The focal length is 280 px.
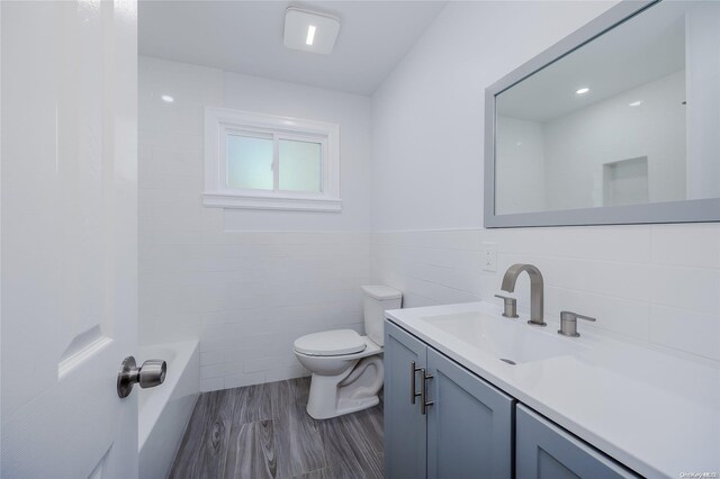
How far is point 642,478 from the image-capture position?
1.30 ft

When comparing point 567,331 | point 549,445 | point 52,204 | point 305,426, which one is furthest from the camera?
point 305,426

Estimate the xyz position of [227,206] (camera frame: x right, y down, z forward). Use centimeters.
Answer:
(-101, -25, 212)

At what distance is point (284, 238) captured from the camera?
7.42 ft

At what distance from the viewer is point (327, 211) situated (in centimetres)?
239

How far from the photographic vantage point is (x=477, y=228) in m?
1.33

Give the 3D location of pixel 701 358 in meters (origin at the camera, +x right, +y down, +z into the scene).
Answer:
(0.81, 0.28, 0.65)

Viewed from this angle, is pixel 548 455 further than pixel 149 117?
No

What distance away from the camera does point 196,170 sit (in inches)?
81.0

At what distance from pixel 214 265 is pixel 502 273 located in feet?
6.36

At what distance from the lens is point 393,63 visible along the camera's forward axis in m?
2.06

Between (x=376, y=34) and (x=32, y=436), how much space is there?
214 cm

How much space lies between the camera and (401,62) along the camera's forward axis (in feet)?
6.65

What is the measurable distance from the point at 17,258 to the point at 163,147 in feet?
6.92

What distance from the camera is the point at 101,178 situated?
0.44 m

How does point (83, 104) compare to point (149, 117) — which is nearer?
point (83, 104)

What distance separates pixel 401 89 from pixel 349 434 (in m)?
2.32

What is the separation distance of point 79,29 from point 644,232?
4.13 feet

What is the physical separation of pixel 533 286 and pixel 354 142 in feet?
6.44

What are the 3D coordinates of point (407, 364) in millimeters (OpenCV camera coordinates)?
(178, 467, 1030)

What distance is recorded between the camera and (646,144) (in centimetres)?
77

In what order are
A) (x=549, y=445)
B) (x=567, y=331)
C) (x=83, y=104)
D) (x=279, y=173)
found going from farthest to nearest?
(x=279, y=173), (x=567, y=331), (x=549, y=445), (x=83, y=104)

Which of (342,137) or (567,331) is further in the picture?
(342,137)
